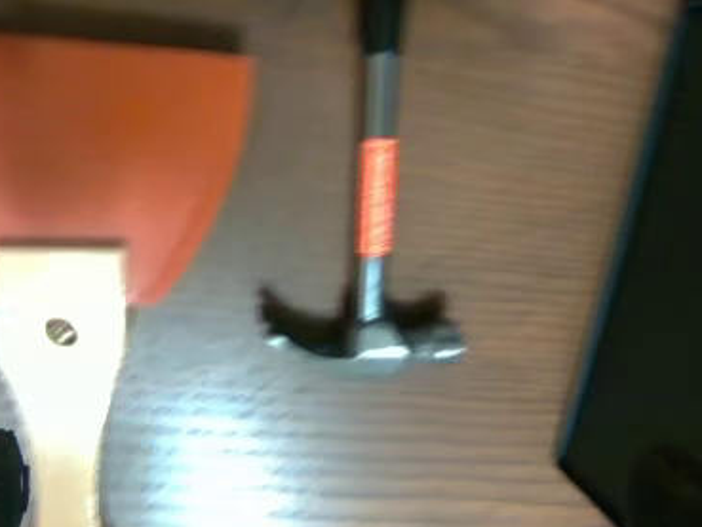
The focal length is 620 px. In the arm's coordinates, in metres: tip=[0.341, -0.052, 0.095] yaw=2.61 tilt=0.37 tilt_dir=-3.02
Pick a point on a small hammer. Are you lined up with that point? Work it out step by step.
Small hammer: at (385, 335)
Where the gripper would land: (226, 279)
Gap right in the image ~ 0.047 m
Gap up in the image ~ -0.017 m
Image right, in the arm's axes = (cos(yaw), sin(yaw)) = (cos(2.61), sin(2.61)) = (-0.862, 0.507)
Image up, in the arm's axes = (-sin(yaw), cos(yaw)) = (-0.507, -0.862)
Move = gap right * image right + gap up * image up = 0.047 * (-0.862, 0.507) + (-0.017) * (-0.507, -0.862) = (-0.032, 0.038) m
New position = tip + move = (0.341, -0.052) + (-0.032, 0.038) = (0.309, -0.014) m
Length of the move = sqrt((-0.032)**2 + 0.038**2) = 0.050 m
Lined up (within 0.02 m)? 0.050 >= 0.02, so no
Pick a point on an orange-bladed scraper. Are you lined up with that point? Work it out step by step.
Orange-bladed scraper: at (46, 145)
Where the gripper would land: (226, 279)
Gap right in the image ~ -0.048 m
Gap up in the image ~ 0.044 m
Image right, in the arm's axes = (cos(yaw), sin(yaw)) = (cos(2.61), sin(2.61)) = (-0.862, 0.507)
Image up, in the arm's axes = (-sin(yaw), cos(yaw)) = (-0.507, -0.862)
Move = gap right * image right + gap up * image up = -0.048 * (-0.862, 0.507) + 0.044 * (-0.507, -0.862) = (0.019, -0.062) m
New position = tip + move = (0.341, -0.052) + (0.019, -0.062) = (0.360, -0.114) m
Length of the move = sqrt(0.019**2 + (-0.062)**2) = 0.065 m
Lined up (within 0.02 m)? 0.065 >= 0.02, so no
